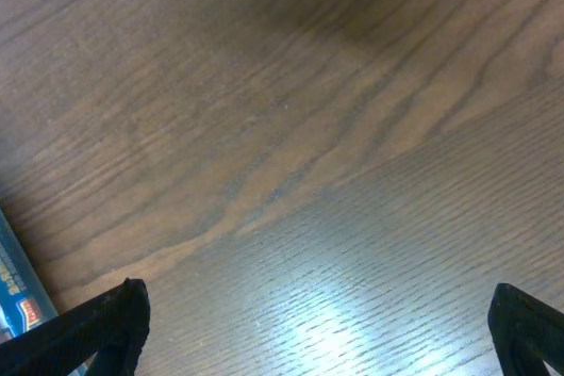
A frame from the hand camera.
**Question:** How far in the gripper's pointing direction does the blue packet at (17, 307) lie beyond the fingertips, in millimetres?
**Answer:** Approx. 107 millimetres

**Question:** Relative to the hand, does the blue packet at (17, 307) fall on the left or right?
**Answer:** Left

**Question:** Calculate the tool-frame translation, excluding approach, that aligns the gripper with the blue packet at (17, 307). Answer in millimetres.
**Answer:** 209 millimetres left / 106 millimetres down

